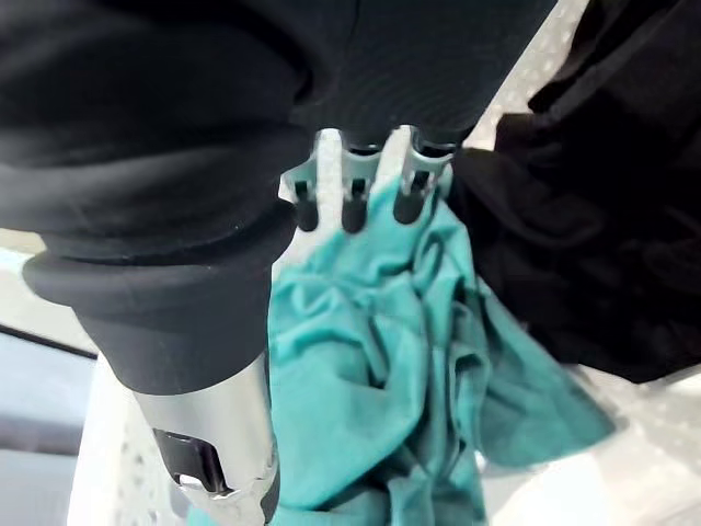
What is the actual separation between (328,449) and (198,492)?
9.6cm

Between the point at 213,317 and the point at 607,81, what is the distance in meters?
0.219

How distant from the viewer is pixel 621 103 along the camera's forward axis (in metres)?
0.169

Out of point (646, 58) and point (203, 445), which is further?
point (646, 58)

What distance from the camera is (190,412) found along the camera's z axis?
0.074 m

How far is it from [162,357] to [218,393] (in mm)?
15

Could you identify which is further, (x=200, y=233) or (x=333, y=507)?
(x=333, y=507)

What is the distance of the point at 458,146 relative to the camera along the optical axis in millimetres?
114

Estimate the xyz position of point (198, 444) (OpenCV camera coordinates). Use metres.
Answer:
(-0.035, 0.041, 0.080)

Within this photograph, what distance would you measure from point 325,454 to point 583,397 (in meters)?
0.154

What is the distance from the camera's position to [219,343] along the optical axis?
0.065m

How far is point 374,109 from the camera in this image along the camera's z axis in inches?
3.14

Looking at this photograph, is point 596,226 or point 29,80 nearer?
point 29,80

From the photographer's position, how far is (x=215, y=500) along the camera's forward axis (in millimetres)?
95

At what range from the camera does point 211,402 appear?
0.073m

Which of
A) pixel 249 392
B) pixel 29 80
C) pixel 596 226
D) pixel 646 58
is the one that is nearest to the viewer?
pixel 29 80

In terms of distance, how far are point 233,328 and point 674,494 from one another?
24.3 centimetres

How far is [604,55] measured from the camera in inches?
6.68

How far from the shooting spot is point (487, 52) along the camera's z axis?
69 mm

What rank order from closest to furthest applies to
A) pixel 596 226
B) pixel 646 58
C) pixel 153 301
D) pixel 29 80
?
pixel 29 80, pixel 153 301, pixel 646 58, pixel 596 226

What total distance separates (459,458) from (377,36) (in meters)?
0.200

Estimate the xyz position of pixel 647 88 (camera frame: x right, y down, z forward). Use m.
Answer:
(0.152, -0.093, 0.161)

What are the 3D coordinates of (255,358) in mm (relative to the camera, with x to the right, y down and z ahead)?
(-19, 18, 73)
